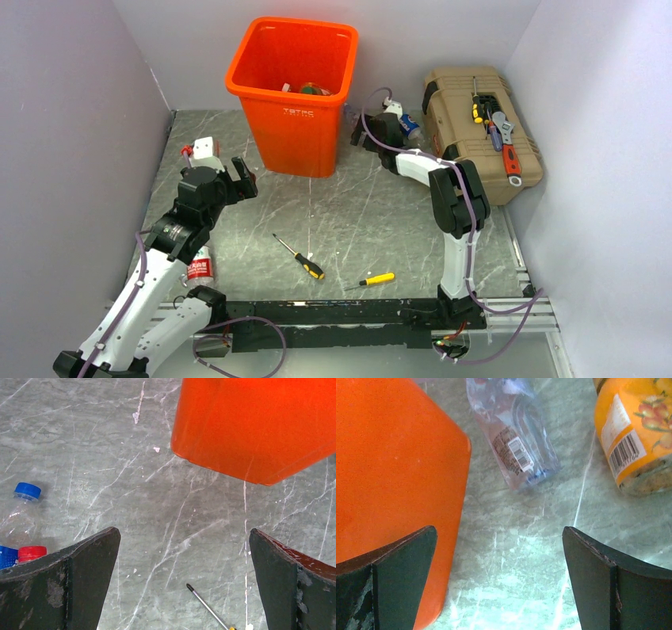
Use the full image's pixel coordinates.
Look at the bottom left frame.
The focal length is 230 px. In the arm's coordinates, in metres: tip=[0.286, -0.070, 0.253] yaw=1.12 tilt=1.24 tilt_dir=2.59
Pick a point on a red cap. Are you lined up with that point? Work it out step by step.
Red cap: pixel (32, 552)
Spot straight below the gripper: (149, 563)
Error right in the picture ≈ -0.156 m
Error up in the picture ≈ 0.005 m
Picture right, in the arm's axes = (cos(yaw), sin(yaw)) = (cos(1.12), sin(1.12)) = (0.436, 0.900)
Picture up, in the arm's axes = (-sin(yaw), cos(yaw)) = (-0.900, 0.436)
Move = error right × picture right + error up × picture up = -0.156 × (0.436, 0.900) + 0.005 × (-0.900, 0.436) = (-0.073, -0.138) m
Goal = tip + move = (0.286, -0.070) + (-0.073, -0.138) = (0.213, -0.208) m
Distance to move = √((-0.073)² + (-0.138)²) = 0.156 m
Lined up (within 0.02 m)? 0.156 ≥ 0.02, so no
